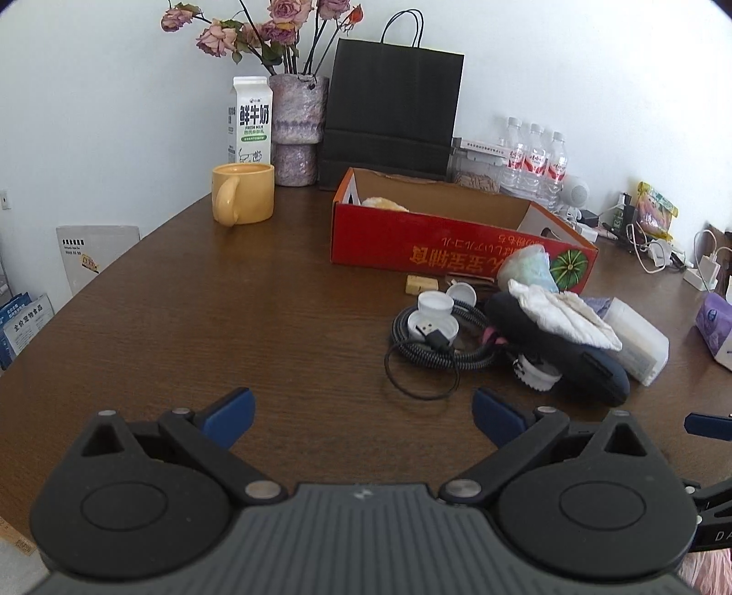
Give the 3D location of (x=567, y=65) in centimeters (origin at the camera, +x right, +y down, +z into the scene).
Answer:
(49.9, -59.0, 57.2)

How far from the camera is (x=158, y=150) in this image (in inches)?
27.84

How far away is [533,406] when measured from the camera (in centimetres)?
22.2

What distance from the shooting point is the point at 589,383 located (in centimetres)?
20.5

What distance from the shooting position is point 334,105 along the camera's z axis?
1.912ft

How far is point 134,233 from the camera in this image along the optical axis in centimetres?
82.6

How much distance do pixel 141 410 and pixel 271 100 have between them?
583mm

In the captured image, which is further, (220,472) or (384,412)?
(384,412)

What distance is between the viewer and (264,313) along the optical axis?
28.4cm

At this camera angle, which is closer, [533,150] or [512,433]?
[512,433]

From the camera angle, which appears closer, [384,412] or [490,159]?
[384,412]

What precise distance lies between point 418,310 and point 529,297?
0.094 m

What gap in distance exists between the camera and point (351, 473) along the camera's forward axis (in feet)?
0.556

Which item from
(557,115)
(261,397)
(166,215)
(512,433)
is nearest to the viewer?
(512,433)

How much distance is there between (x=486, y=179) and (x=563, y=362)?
1.759 feet

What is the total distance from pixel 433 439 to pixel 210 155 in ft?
2.667

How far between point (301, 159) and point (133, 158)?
20.33 inches

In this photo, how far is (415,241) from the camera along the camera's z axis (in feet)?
1.166

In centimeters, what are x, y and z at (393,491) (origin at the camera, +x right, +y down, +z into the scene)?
(0.6, 3.6, 5.9)

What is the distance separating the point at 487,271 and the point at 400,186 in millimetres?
241

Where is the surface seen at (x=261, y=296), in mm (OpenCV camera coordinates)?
(-94, -8, 306)

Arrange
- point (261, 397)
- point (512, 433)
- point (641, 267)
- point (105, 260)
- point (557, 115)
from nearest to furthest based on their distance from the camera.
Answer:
point (512, 433) → point (261, 397) → point (641, 267) → point (557, 115) → point (105, 260)

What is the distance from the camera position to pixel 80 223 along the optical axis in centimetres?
80.0
